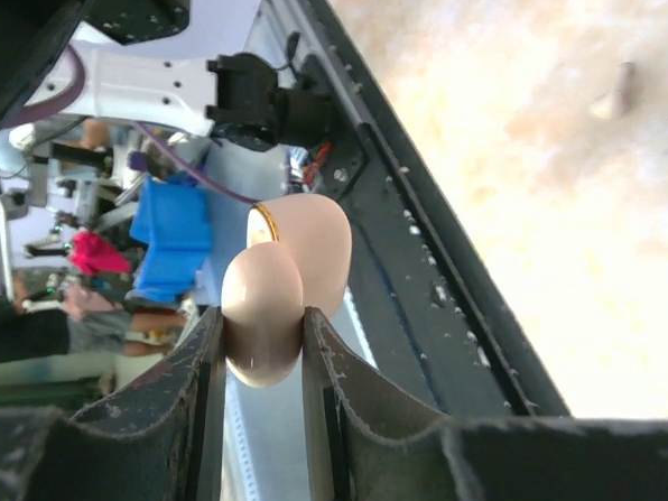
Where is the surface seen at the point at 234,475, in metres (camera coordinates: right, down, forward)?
(-0.160, 0.361, 0.760)

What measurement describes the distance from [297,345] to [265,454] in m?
0.609

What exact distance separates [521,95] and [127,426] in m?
0.363

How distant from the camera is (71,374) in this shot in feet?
15.479

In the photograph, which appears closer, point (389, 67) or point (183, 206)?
point (389, 67)

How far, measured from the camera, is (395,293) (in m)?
0.464

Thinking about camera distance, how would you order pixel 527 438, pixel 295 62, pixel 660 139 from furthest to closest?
1. pixel 295 62
2. pixel 660 139
3. pixel 527 438

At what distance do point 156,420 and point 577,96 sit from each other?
339 millimetres

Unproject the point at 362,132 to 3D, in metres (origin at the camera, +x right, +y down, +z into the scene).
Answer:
(0.028, -0.123, 0.511)

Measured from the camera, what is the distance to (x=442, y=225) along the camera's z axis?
16.91 inches

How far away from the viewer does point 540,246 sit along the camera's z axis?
1.126 ft

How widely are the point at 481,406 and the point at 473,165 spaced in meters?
0.185

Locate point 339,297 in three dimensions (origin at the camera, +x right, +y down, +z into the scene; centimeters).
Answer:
(0.1, 1.5, 15.8)

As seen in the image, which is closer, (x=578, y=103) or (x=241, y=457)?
(x=578, y=103)

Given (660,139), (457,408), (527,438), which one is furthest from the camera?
(457,408)

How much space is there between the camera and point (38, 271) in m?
3.228

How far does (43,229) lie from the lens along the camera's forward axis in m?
3.174

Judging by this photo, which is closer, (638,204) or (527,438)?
(527,438)

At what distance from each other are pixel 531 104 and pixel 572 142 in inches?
1.73

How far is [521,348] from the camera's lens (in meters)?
0.355

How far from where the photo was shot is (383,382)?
92 mm

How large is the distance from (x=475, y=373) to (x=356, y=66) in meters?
0.342

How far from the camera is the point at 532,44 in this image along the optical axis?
1.160 ft
